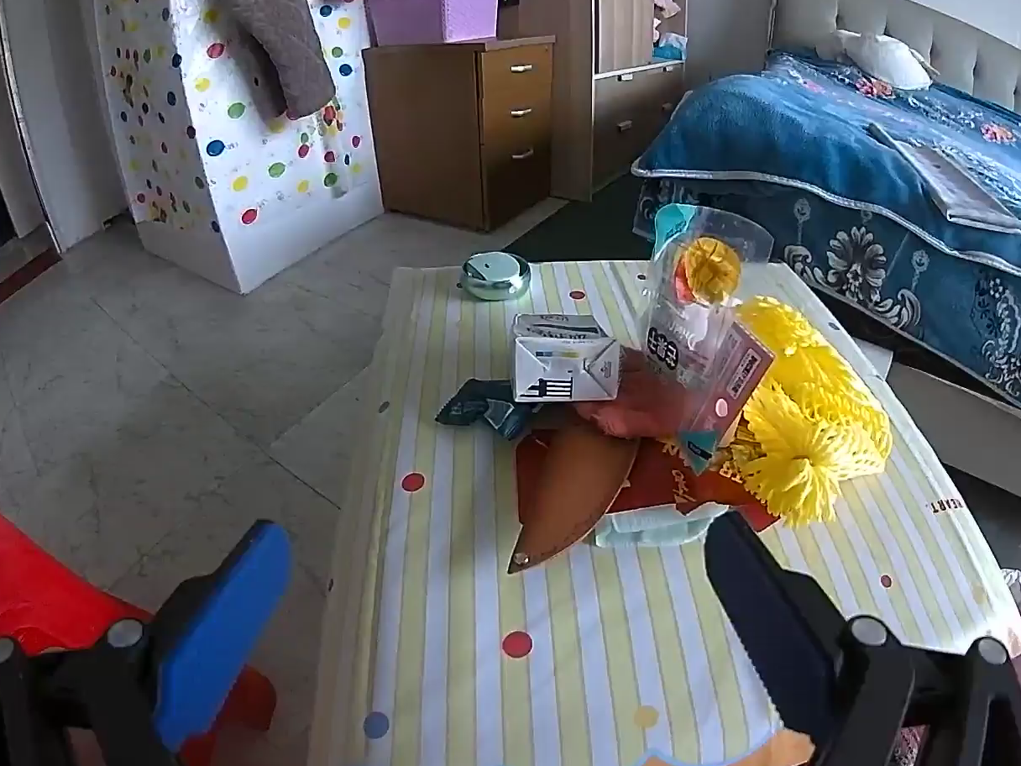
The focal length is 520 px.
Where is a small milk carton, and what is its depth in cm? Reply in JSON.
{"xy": [564, 367], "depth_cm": 31.0}
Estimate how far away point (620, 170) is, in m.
1.84
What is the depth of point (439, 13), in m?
1.16
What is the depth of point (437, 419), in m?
0.36
